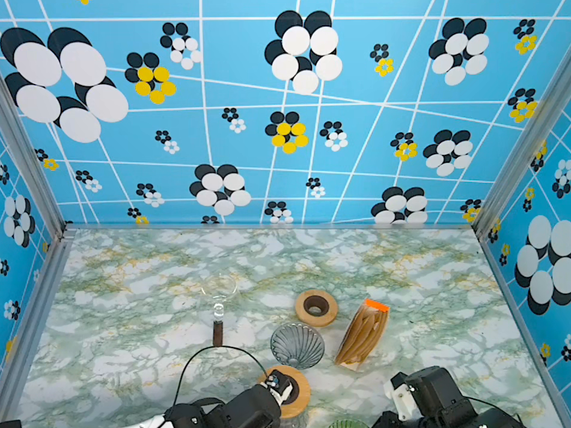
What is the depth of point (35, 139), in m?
1.05
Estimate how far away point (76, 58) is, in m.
0.91
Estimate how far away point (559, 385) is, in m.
0.96
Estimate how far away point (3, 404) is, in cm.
94.5
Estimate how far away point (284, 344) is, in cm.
94.2
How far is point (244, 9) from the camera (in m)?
0.85
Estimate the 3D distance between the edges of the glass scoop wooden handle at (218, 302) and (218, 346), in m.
0.10
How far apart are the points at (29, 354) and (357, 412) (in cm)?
73.3
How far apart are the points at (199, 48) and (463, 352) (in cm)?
86.7
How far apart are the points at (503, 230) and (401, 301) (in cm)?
37.8
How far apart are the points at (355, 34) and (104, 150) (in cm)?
62.7
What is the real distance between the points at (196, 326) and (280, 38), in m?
0.64
